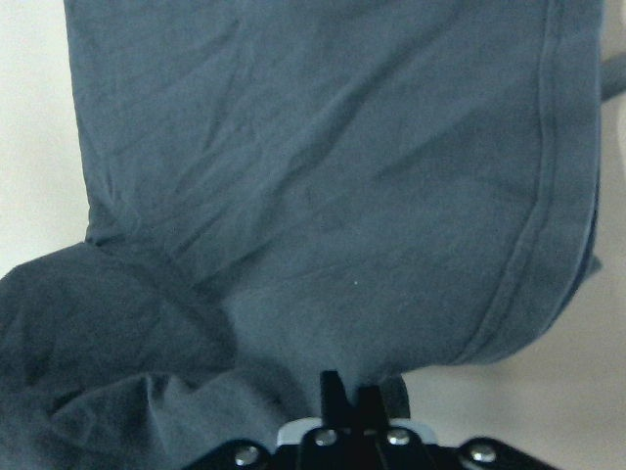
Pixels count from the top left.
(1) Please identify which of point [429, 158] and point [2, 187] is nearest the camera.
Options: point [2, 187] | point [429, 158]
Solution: point [429, 158]
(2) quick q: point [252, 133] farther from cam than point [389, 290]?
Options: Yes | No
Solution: Yes
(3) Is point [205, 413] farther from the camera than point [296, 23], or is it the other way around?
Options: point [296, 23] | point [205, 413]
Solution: point [296, 23]
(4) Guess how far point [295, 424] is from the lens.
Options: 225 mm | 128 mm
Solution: 128 mm
